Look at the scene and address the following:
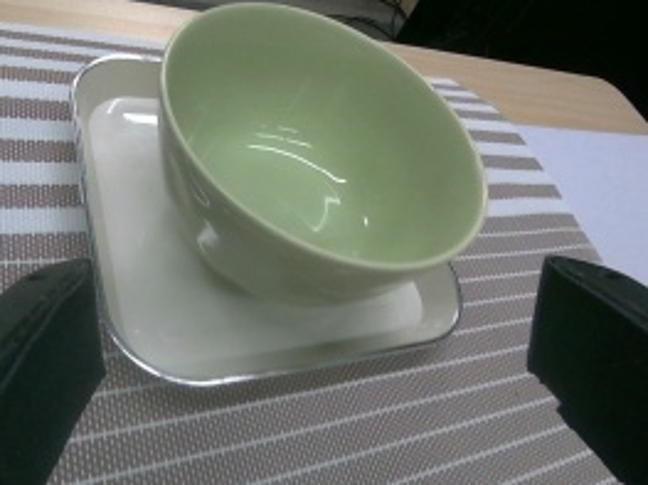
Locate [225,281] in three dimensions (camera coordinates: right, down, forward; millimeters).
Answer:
(-39, 15, 206)

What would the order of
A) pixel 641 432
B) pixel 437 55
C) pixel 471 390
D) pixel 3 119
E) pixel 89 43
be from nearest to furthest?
pixel 641 432 → pixel 3 119 → pixel 471 390 → pixel 89 43 → pixel 437 55

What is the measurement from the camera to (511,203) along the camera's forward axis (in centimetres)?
33.1

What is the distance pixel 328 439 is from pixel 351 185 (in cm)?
11.1

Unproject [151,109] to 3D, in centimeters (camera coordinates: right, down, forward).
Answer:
(-8.0, -6.1, 24.0)

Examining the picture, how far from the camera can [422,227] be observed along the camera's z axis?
0.211 meters

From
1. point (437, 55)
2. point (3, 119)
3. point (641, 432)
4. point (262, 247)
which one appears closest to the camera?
point (641, 432)

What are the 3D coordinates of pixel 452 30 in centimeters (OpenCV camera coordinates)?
(31.8, -53.4, 139.6)

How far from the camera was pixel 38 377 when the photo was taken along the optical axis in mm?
68

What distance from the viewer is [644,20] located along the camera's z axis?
1196mm

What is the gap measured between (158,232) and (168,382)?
0.201 ft

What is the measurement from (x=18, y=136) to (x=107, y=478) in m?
0.136

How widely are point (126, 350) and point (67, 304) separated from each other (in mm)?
89

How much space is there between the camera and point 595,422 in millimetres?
85

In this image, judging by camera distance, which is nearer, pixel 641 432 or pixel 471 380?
pixel 641 432

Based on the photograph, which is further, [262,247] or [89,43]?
[89,43]

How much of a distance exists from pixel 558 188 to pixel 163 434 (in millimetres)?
301

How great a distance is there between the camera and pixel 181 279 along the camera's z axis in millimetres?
199

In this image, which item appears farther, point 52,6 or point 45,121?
point 52,6

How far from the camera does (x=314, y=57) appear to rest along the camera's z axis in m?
0.220

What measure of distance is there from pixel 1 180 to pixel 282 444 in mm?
141

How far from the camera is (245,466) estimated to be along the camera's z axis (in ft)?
0.564

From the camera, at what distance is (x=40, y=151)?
202 millimetres
